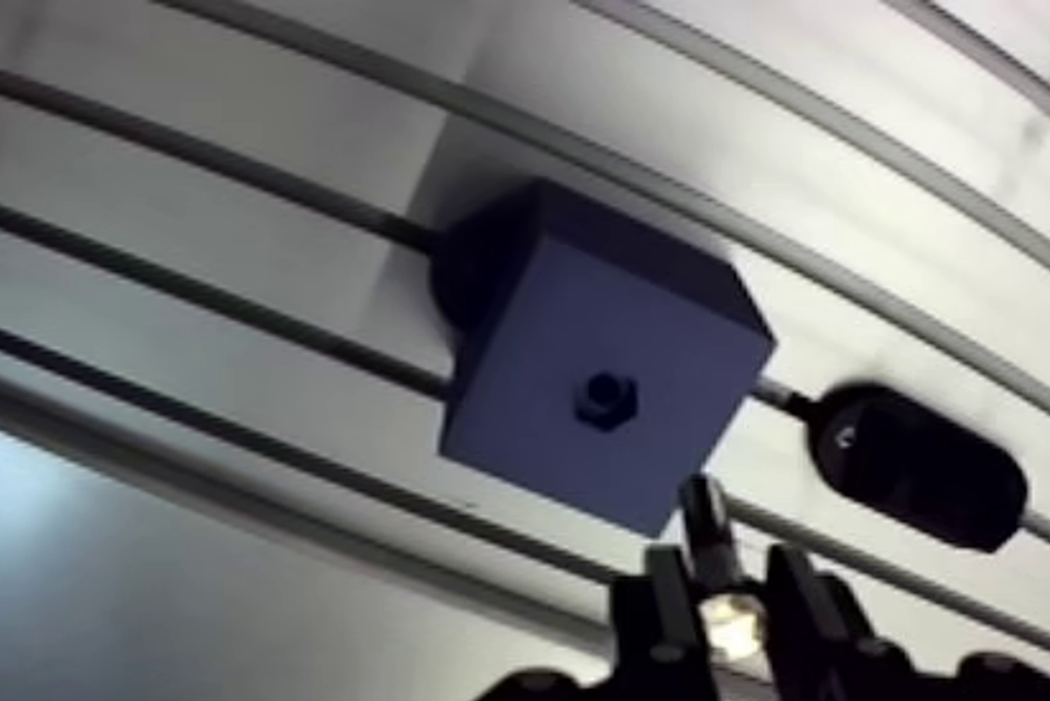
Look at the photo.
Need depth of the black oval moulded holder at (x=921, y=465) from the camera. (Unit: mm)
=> 358 millimetres
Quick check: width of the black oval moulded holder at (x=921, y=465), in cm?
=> 4.5 centimetres
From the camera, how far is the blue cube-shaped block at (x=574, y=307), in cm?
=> 26.5 centimetres
